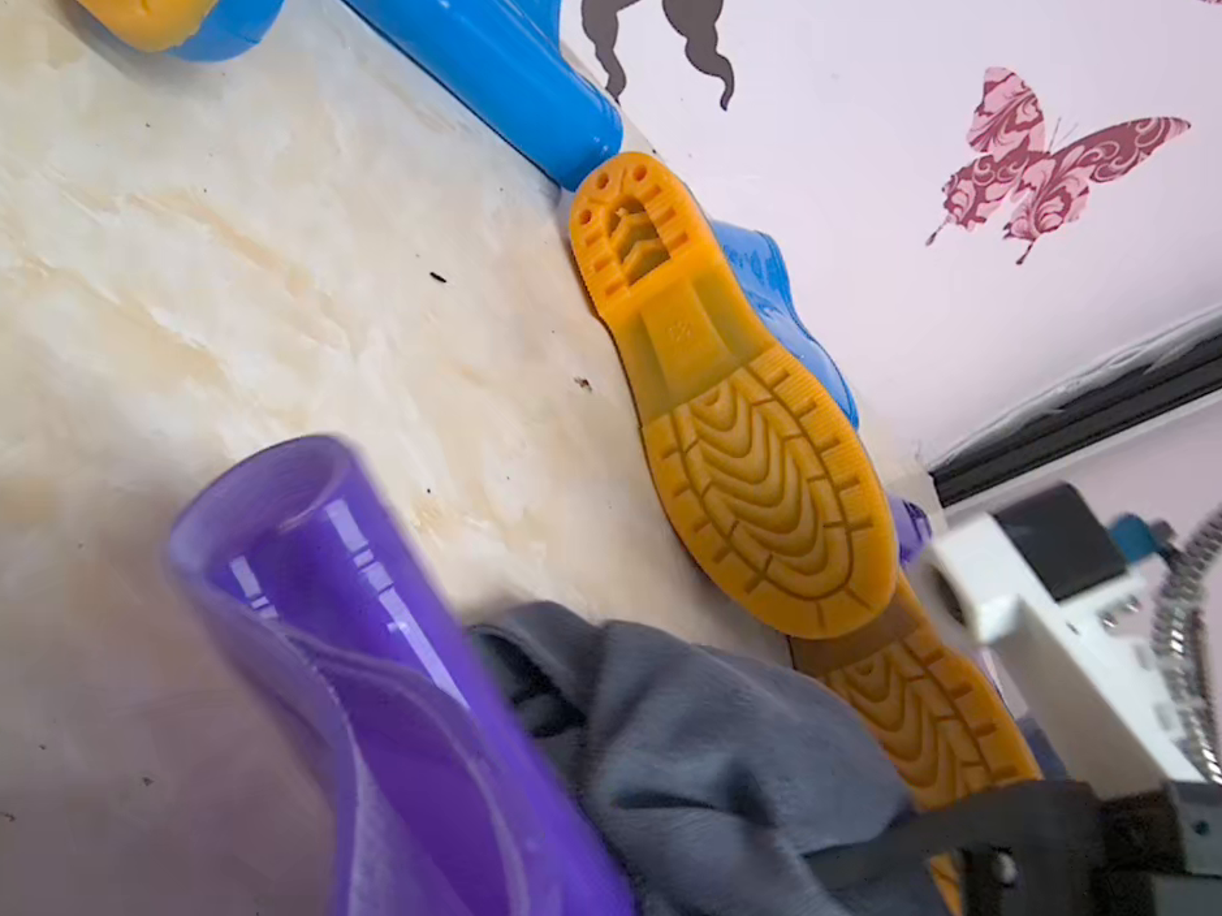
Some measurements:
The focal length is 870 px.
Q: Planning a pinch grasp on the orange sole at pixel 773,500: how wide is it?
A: 76 mm
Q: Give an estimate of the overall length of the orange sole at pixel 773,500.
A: 234 mm
